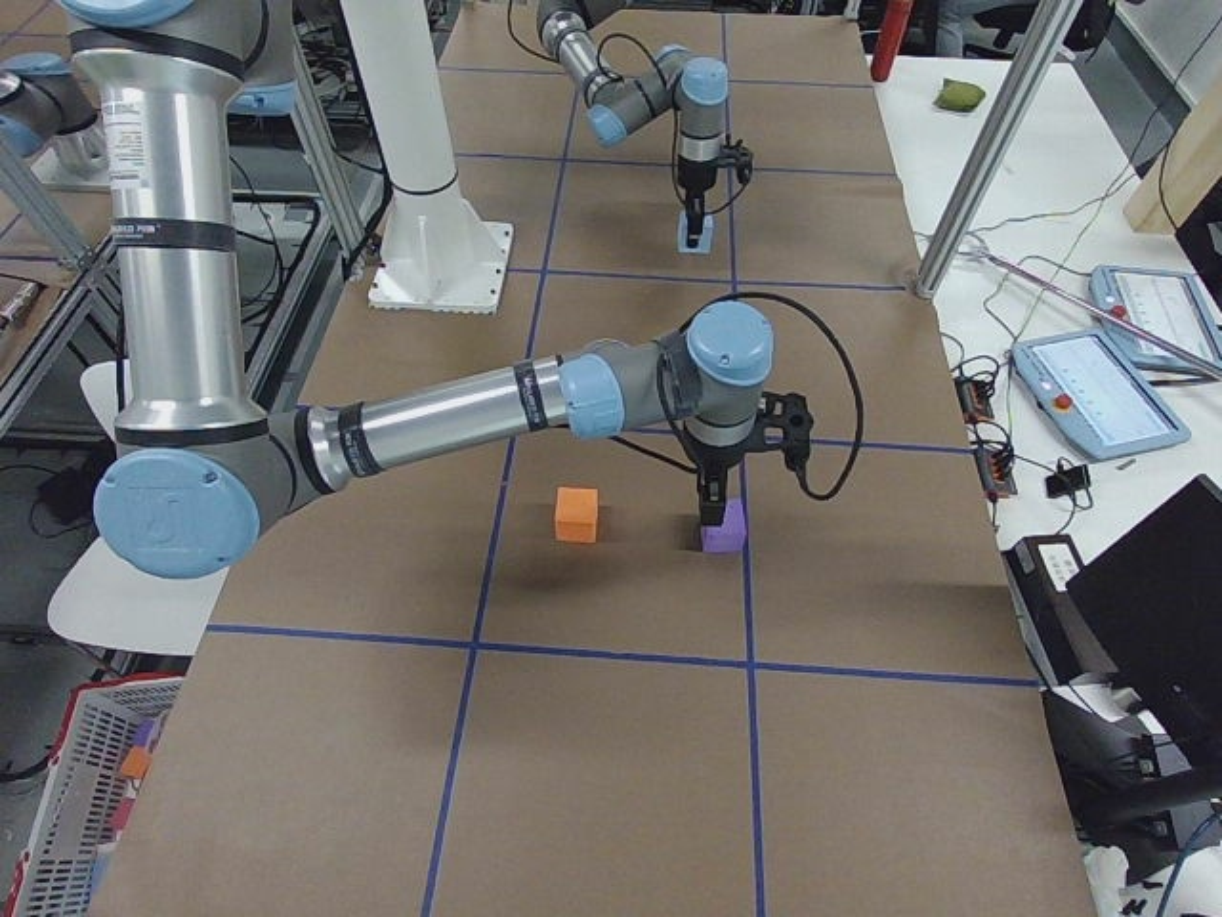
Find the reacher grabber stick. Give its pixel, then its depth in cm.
(974, 245), 168.0 cm
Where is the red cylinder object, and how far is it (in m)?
(894, 27), 1.993 m
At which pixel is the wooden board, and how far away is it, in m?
(1184, 172), 1.597 m
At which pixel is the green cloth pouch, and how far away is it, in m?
(955, 94), 2.018 m
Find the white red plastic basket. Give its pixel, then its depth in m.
(109, 732), 1.662 m
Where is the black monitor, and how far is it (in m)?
(1152, 600), 0.869 m
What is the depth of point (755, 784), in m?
0.913
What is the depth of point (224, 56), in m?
0.546
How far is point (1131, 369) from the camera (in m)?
1.423
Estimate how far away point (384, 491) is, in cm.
116.3
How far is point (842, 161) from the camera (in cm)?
170.4
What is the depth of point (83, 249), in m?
1.523
